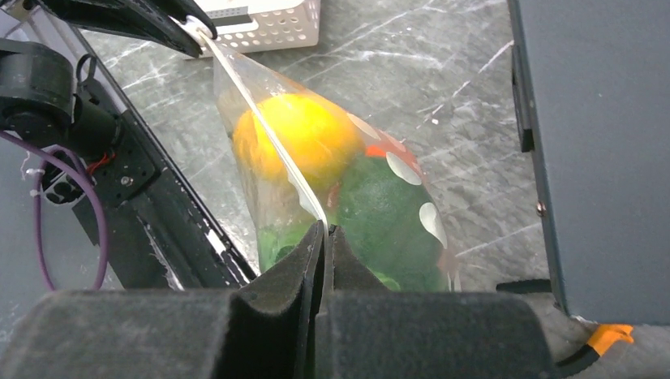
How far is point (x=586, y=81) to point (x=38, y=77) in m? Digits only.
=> 0.435
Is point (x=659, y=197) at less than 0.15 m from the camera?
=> yes
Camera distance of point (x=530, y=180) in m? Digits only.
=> 0.345
